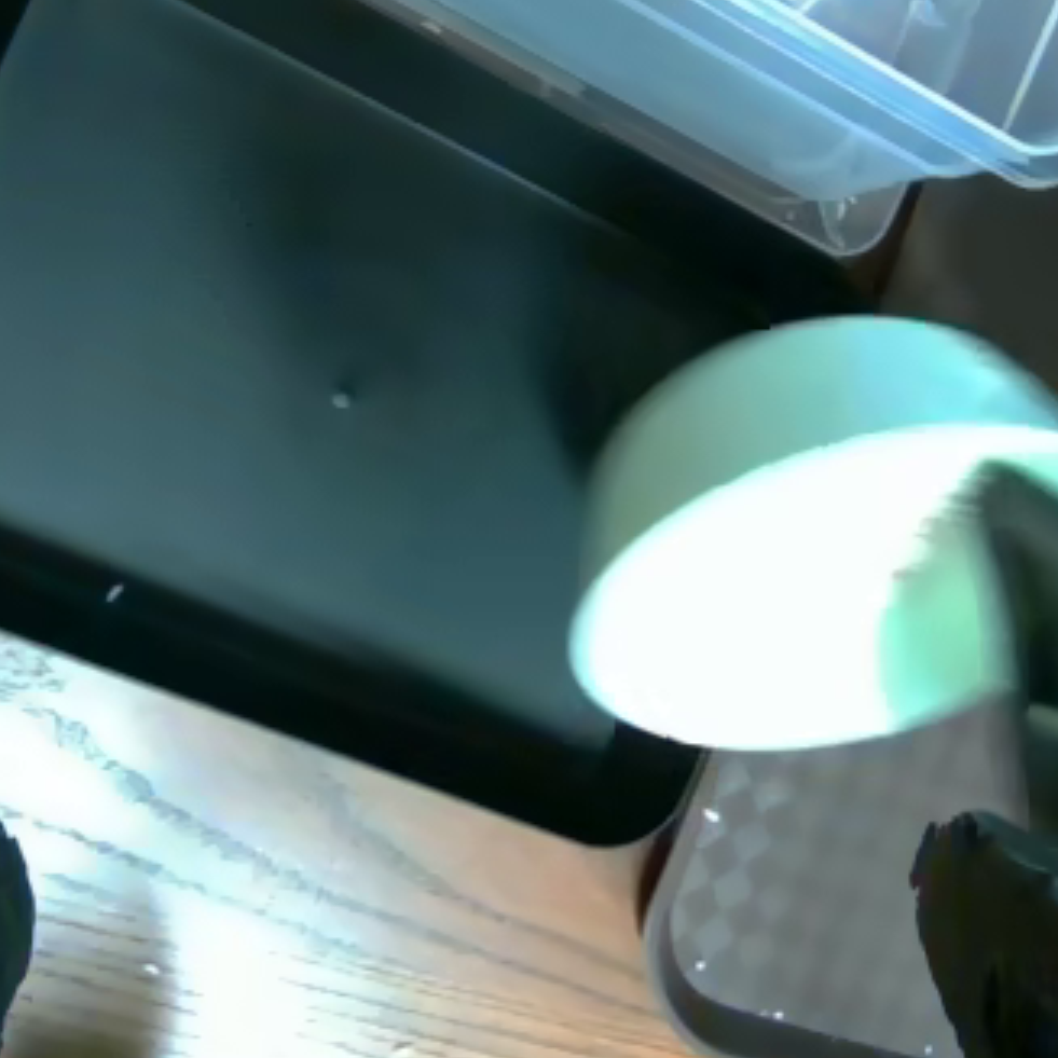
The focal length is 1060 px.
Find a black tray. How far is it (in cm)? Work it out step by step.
Pixel: (224, 331)
Opposite edges: (176, 690), (419, 34)
Apparent size = sqrt((419 - 176)^2 + (690 - 34)^2) = 700 px
True size ≈ 20.5 cm
Depth = focal length * true size / apparent size = 1060 * 20.5 / 700 = 31.0 cm
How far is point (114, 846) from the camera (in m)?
0.314
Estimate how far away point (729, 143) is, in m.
0.320
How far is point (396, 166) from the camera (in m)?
0.318
